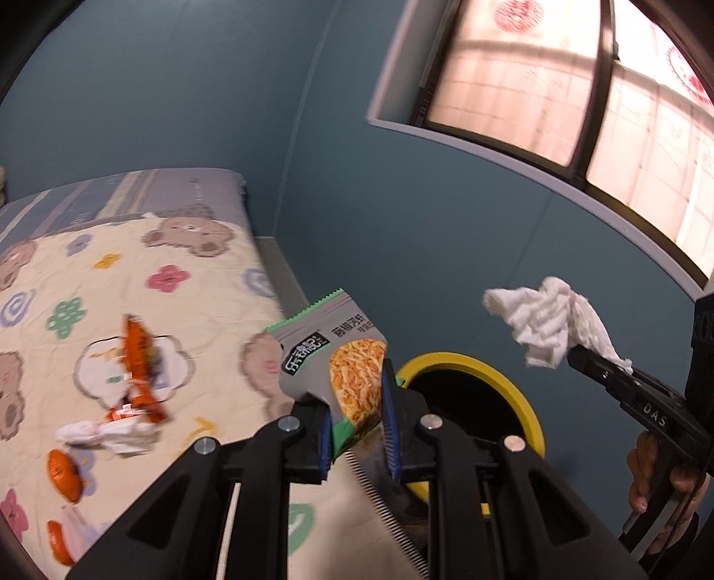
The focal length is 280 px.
The spot at x=251, y=176 sits deeper in the scene than the grey-green snack packet near x=333, y=357, by 134.2 cm.
Looking at the spot at x=300, y=146 and the spot at x=399, y=302, the one further back is the spot at x=300, y=146.
The spot at x=271, y=95 sits 117.0 cm from the camera.
From where the picture was taken, the spot at x=330, y=269 is about 110.3 cm away.
distance from the spot at x=300, y=146 to the grey-green snack packet near x=333, y=357 is roughly 154.1 cm
Looking through the camera, the spot at x=349, y=434 is about 9.4 cm away.
The distance separating the spot at x=271, y=95 and the spot at x=251, y=176 is roughly 51.9 cm.
